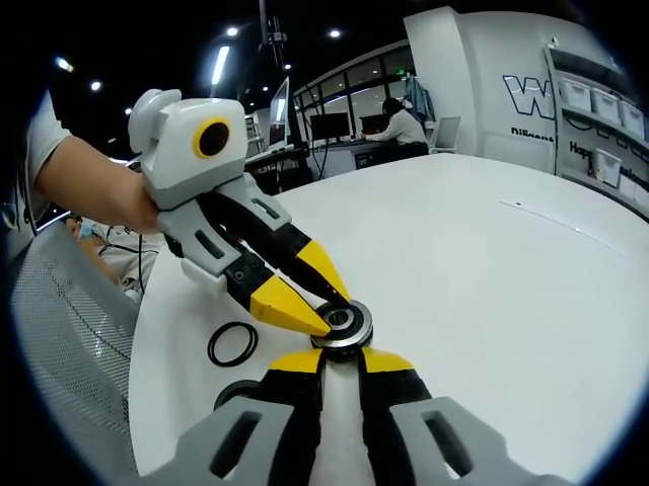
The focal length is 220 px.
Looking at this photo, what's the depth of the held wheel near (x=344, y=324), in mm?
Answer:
approx. 126 mm
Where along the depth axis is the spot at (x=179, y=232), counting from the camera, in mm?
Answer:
approx. 102 mm
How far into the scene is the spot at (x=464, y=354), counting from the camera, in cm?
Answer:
approx. 10.5 cm
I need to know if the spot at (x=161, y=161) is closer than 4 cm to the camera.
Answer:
nope
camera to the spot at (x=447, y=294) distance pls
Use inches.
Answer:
approx. 6.1 in
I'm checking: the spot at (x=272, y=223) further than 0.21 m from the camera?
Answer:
nope
